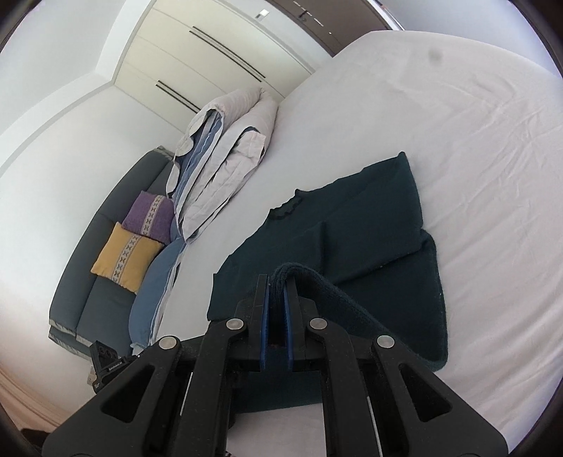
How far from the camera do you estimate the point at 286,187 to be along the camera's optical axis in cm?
59.5

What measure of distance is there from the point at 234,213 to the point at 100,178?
2.05 m

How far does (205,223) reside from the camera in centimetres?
103.8

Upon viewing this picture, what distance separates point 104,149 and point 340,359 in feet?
9.33

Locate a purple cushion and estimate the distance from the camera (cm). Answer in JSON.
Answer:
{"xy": [150, 218], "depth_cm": 138.9}

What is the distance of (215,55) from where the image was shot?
73.92 inches

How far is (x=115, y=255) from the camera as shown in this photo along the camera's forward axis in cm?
115.2

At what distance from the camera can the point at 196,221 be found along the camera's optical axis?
3.400 feet

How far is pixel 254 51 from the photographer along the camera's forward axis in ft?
6.39

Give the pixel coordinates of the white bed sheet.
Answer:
(475, 141)

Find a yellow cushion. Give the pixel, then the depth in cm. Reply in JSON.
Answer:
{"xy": [123, 257], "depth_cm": 117.2}

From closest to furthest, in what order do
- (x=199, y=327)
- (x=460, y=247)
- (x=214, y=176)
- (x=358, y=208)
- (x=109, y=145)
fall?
1. (x=460, y=247)
2. (x=358, y=208)
3. (x=199, y=327)
4. (x=214, y=176)
5. (x=109, y=145)

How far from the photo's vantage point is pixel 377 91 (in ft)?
1.60

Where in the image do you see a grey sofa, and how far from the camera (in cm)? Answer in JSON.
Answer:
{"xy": [95, 246], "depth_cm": 116.4}

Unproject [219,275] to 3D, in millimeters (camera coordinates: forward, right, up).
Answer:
(612, -180, -139)

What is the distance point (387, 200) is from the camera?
0.29 m

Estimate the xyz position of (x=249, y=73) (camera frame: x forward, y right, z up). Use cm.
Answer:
(213.3, -37.9, 186.3)

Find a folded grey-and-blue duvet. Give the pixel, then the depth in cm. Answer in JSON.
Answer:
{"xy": [225, 141], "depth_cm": 83.4}

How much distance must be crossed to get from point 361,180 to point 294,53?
106.31 inches

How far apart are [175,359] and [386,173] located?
14.26 inches

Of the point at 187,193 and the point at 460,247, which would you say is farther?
the point at 187,193

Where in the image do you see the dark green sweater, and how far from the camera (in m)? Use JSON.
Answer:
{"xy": [369, 225], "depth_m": 0.301}

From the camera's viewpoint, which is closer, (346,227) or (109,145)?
(346,227)
